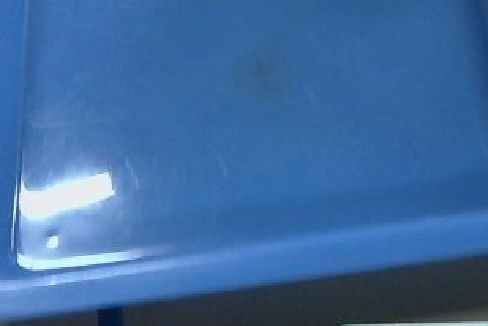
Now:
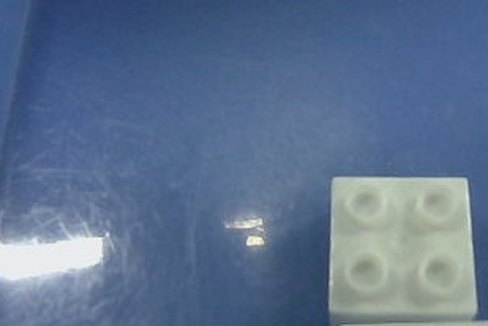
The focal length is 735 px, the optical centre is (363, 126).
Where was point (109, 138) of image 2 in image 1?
out of view
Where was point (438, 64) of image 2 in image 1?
out of view
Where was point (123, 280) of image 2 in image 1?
out of view
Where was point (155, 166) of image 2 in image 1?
out of view
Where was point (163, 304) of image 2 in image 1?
out of view
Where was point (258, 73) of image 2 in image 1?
out of view
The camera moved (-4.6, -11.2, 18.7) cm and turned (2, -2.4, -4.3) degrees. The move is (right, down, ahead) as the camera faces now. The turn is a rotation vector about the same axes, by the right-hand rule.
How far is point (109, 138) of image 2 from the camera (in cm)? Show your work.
Match in image 1: out of view, so can't triangulate
Estimated depth ≈ 19.7 cm
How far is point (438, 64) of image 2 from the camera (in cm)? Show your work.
Match in image 1: out of view, so can't triangulate
Estimated depth ≈ 21.0 cm
